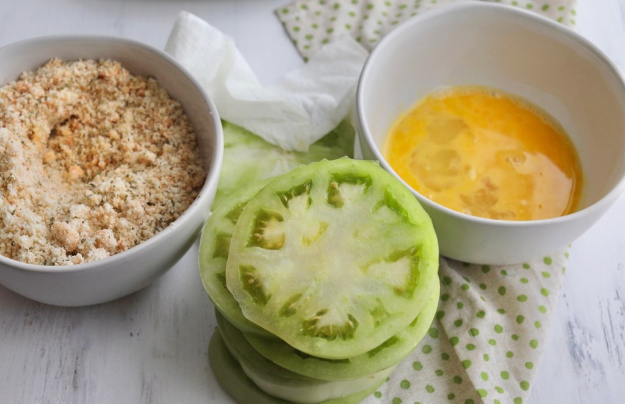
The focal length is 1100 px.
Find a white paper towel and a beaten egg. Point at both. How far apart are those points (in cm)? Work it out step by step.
White paper towel: at (274, 103), depth ≈ 51.7 cm
Beaten egg: at (487, 155), depth ≈ 49.6 cm
Difference across the image ≈ 10.0 cm
Depth difference = 51.7 − 49.6 = 2.1 cm
Distance = √(difference across the image² + depth difference²) = √(10.0² + 2.1²) = 10.2 cm
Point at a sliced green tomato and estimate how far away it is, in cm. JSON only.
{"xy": [332, 257], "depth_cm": 40.7}
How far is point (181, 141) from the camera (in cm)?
47.3
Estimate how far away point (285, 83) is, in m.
0.536
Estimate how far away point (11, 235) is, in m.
0.431
